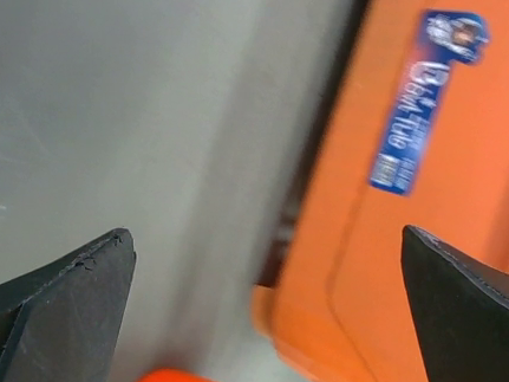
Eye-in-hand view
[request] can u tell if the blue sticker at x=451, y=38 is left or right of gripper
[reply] Right.
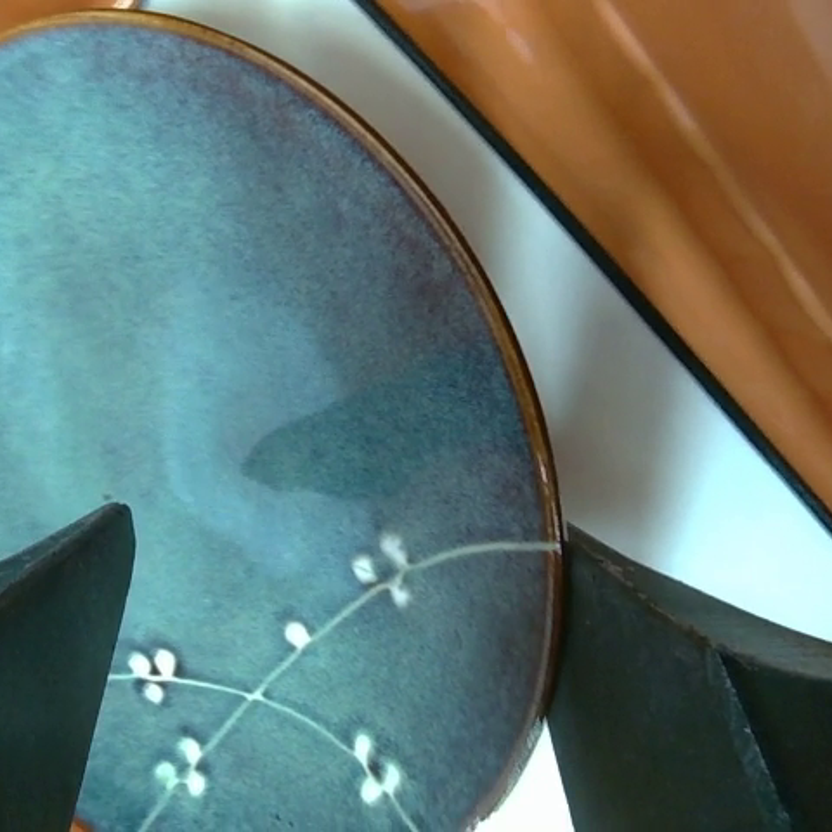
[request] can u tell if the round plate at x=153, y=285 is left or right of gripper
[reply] Left.
